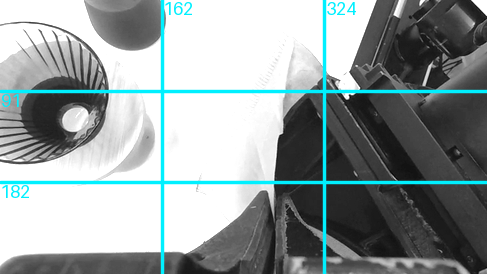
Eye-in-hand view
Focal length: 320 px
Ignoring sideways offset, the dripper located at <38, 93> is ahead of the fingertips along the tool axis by 11.4 centimeters.
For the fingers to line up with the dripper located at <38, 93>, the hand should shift 19.4 centimeters left.
